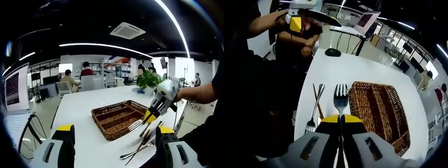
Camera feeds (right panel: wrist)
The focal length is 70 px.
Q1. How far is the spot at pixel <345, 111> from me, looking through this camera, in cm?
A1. 23.2 centimeters.

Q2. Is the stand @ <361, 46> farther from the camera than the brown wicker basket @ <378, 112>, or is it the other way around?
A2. The stand is farther.

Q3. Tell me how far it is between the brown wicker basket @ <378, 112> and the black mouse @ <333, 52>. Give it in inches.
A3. I get 15.2 inches.

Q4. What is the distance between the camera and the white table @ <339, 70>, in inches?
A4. Maybe 14.2 inches.

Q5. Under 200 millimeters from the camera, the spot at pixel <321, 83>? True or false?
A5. false

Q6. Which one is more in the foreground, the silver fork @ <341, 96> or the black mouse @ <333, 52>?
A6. The silver fork is closest.

